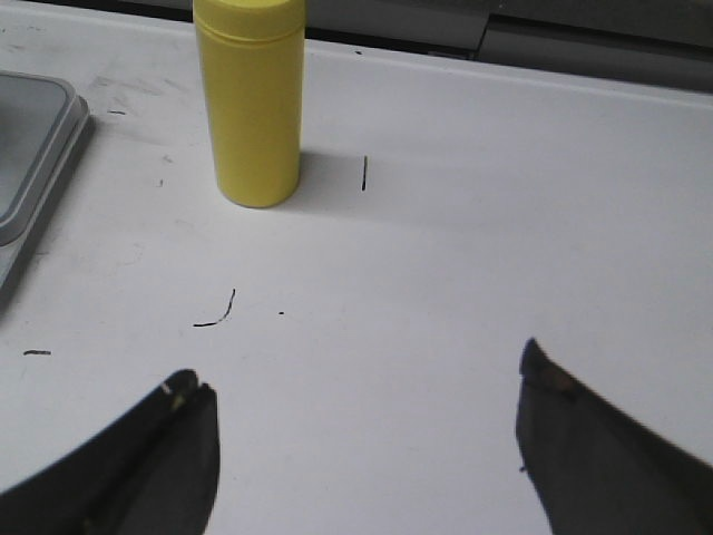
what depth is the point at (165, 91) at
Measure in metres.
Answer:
0.474m
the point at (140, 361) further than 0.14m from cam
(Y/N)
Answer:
Y
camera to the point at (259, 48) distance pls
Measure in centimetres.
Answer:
29.9cm
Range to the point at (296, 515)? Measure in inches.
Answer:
11.8in
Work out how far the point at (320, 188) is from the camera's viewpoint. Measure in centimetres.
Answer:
43.4cm
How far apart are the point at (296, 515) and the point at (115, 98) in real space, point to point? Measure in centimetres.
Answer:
35.9cm
